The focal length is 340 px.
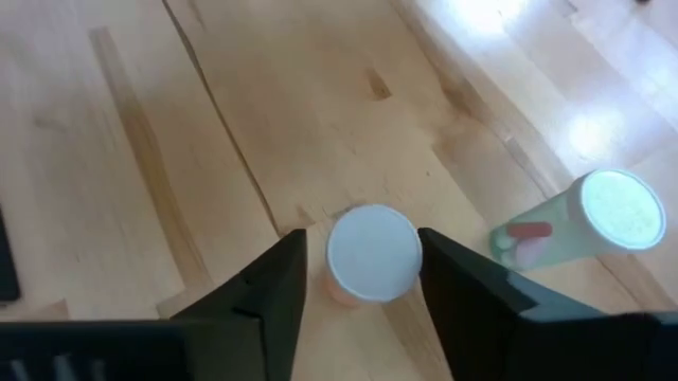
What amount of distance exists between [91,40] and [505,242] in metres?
0.237

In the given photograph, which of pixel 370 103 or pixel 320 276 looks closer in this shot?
pixel 320 276

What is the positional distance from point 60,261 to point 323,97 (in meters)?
0.141

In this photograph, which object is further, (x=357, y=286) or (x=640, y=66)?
(x=640, y=66)

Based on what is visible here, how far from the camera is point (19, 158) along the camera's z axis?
161 mm

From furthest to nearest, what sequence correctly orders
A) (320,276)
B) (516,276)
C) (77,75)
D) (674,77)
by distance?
1. (674,77)
2. (77,75)
3. (320,276)
4. (516,276)

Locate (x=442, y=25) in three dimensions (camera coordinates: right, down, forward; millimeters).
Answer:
(64, -98, 208)

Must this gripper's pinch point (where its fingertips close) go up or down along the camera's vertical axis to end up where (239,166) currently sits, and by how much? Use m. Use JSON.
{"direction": "up", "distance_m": 0.029}

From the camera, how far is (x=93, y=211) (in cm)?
15.3

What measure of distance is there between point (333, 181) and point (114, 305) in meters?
0.106

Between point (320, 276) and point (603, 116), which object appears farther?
point (603, 116)

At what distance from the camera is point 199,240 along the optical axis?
15.2 centimetres

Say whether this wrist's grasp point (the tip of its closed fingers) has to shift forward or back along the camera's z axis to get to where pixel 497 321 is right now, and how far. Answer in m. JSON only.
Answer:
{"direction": "back", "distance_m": 0.044}

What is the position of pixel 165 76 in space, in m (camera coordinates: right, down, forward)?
(-0.091, -0.059, 0.182)

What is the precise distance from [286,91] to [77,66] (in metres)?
0.112

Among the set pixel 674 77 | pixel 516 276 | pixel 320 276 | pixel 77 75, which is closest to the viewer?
pixel 516 276

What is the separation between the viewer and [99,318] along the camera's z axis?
0.138 m

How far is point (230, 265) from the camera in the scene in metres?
0.149

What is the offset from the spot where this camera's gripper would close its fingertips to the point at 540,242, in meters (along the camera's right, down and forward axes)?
(0.065, 0.002, 0.019)

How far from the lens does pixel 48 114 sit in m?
0.170

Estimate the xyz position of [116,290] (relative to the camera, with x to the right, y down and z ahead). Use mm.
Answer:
(-92, 43, 142)

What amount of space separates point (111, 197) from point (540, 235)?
18.1cm

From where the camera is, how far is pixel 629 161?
18.2 cm

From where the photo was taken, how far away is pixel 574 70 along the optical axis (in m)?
0.203

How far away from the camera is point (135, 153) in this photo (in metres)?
0.165

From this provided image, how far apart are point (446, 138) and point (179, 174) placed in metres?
0.134

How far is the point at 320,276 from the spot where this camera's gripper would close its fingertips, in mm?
48
